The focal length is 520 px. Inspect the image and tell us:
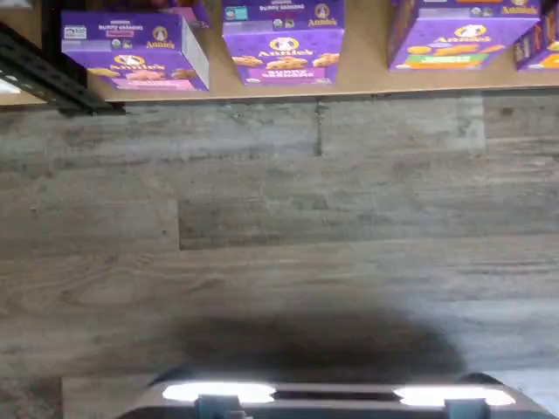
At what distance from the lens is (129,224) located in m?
0.87

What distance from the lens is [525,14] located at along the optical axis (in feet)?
1.94

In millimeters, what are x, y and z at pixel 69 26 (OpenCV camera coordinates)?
(-246, -218, 601)

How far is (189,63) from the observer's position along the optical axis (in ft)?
2.13

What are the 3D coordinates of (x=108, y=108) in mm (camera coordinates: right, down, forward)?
(-286, -177, 849)

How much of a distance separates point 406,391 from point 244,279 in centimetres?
35.2

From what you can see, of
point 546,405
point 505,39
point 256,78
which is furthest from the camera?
point 546,405

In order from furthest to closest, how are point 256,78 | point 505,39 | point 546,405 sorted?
1. point 546,405
2. point 256,78
3. point 505,39

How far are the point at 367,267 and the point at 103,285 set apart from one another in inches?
16.95

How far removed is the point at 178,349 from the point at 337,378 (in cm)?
26.0

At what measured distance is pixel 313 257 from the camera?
0.85 metres

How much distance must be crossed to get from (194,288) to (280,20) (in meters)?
0.45

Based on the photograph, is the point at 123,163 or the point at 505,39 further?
the point at 123,163

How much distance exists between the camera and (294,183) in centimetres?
85.9

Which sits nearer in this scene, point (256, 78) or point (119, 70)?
point (119, 70)

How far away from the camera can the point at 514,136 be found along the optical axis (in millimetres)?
852

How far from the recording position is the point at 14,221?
87.4 centimetres

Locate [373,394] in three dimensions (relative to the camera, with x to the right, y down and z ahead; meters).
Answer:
(0.093, 0.188, 0.567)

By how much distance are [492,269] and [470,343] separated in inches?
4.81

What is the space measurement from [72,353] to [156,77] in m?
0.47

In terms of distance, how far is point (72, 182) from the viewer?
2.865ft

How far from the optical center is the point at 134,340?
0.86 meters

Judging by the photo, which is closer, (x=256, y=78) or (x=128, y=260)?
(x=256, y=78)
